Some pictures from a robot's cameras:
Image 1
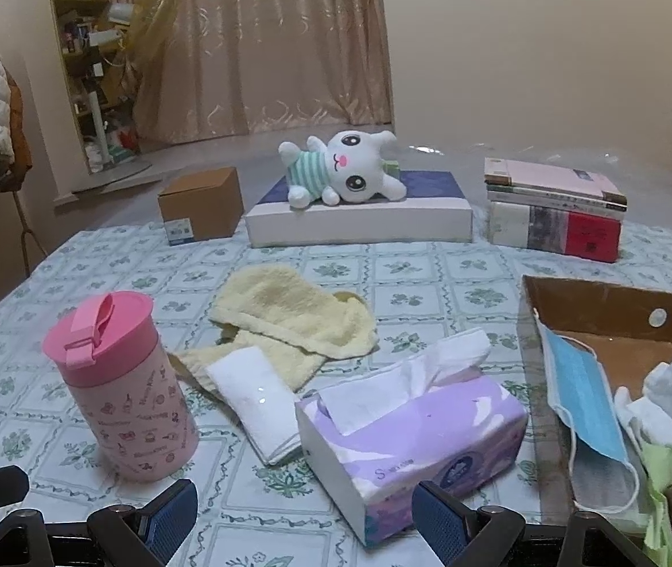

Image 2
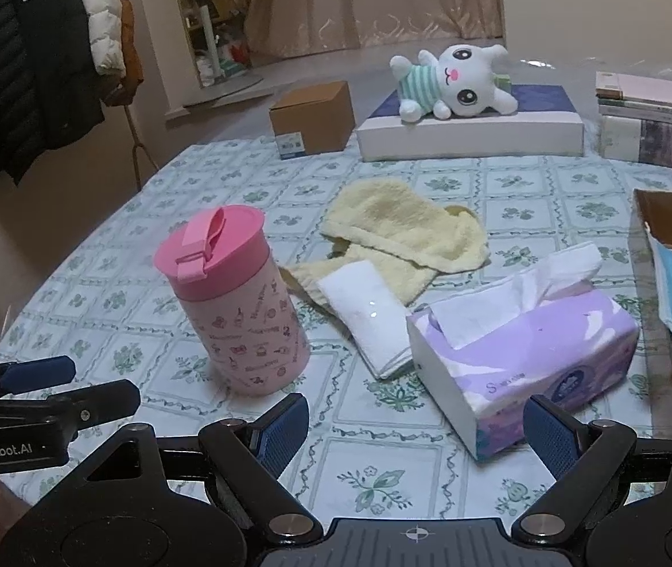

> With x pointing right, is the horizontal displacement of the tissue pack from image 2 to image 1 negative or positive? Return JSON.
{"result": "negative"}
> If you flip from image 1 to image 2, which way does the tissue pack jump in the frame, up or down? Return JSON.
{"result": "up"}
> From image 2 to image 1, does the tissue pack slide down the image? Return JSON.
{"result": "yes"}
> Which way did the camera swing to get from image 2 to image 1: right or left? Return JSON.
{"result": "right"}
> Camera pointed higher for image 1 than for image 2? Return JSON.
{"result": "yes"}
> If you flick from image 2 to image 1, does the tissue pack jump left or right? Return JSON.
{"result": "left"}
